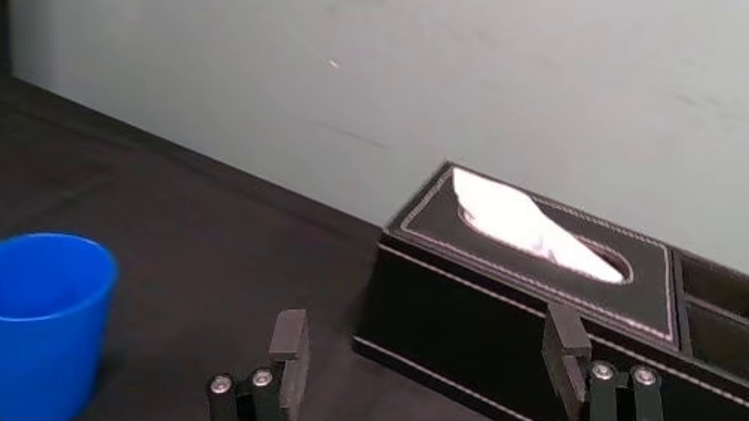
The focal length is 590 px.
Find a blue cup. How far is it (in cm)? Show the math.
Location: (31, 293)
Edges: (21, 236), (77, 412)
Size in pixels = sqrt((77 - 21)^2 + (412 - 236)^2) = 185 px
Physical size ≈ 9.3 cm
Depth = focal length * physical size / size in pixels = 590 * 9.3 / 185 = 29.7 cm
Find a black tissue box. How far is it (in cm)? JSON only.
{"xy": [458, 301], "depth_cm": 33.7}
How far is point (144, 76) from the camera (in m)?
0.915
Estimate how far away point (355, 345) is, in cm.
37.9
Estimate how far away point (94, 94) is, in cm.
96.9
